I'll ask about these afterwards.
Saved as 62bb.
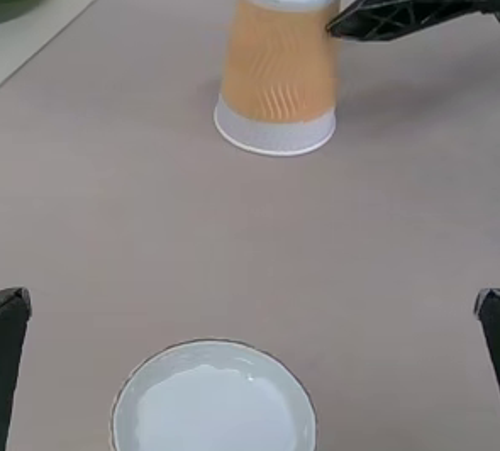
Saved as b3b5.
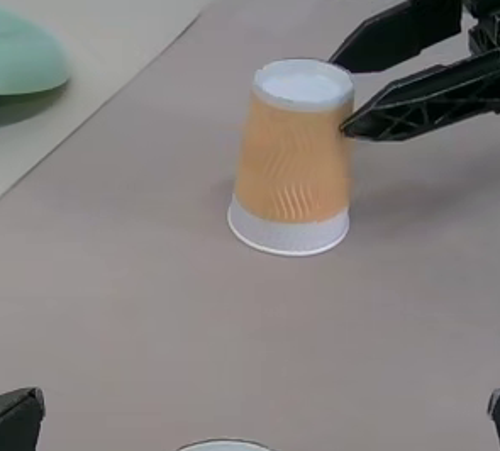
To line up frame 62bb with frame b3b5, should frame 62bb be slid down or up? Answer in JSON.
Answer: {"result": "down"}
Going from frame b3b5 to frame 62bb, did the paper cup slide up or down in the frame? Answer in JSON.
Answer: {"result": "up"}
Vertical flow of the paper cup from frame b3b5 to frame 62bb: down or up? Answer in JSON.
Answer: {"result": "up"}
